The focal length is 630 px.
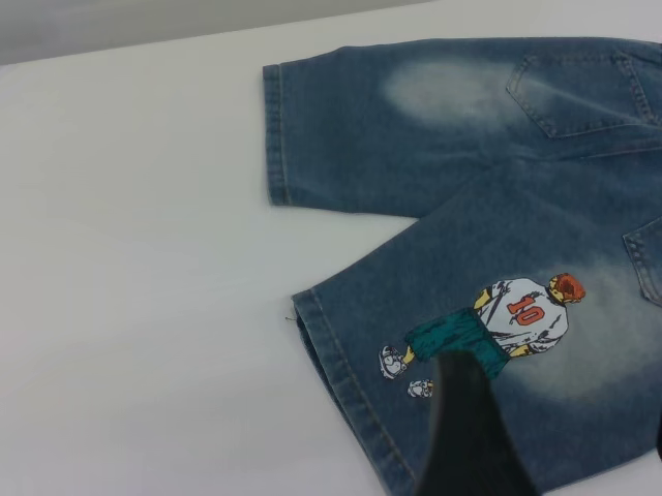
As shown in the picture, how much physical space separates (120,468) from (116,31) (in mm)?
523

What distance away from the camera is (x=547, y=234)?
20.19 inches

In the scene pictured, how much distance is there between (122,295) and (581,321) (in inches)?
13.73

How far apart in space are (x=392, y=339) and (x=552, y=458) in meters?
0.132

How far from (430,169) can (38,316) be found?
34.0 cm

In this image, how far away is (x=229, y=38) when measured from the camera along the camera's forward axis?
691 millimetres

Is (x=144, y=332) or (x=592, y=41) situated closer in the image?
(x=144, y=332)

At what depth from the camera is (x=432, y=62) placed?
2.145ft

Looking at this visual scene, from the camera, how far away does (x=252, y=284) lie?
0.500 metres

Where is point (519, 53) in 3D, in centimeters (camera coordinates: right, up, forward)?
(19.0, 21.1, 66.5)

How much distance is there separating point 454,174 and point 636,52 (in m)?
0.261

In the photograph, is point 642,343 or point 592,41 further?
point 592,41

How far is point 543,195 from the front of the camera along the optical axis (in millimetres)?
533

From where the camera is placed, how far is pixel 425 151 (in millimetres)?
576

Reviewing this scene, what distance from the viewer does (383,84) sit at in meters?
0.634

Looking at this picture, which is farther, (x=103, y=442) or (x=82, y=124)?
(x=82, y=124)

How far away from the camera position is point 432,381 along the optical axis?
448 mm

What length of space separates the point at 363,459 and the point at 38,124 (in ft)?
1.444

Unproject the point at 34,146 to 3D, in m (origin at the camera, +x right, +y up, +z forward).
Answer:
(-0.280, 0.101, 0.591)

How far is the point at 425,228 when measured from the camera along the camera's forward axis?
52.0 centimetres

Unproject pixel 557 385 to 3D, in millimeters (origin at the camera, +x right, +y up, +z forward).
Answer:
(153, -91, 445)
